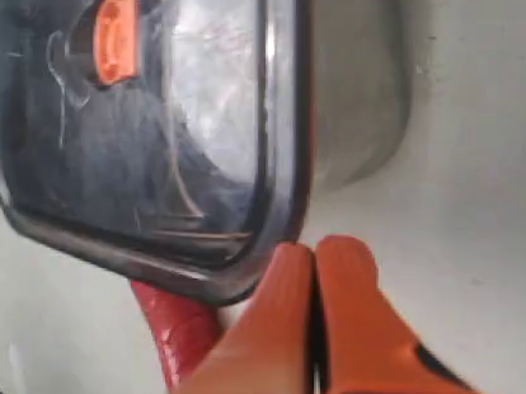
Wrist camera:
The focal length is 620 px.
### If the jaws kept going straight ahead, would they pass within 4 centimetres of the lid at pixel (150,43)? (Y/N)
N

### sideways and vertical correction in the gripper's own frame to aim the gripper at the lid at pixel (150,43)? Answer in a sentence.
The in-plane displacement from the gripper axis to the lid at pixel (150,43) amounts to 4.8 centimetres to the left and 3.0 centimetres up.

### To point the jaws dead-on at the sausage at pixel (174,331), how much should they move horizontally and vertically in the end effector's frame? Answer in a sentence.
Lining the jaws up with the sausage at pixel (174,331) requires a translation of 6.3 centimetres to the left and 11.9 centimetres down.

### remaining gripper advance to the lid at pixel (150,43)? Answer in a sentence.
Projected onto the approach axis, the distance from the fingertips to the lid at pixel (150,43) comes to 7.8 centimetres.

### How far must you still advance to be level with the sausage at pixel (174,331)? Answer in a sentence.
Ignoring sideways offset, the sausage at pixel (174,331) is ahead of the fingertips along the gripper's pointing direction by 13.8 centimetres.

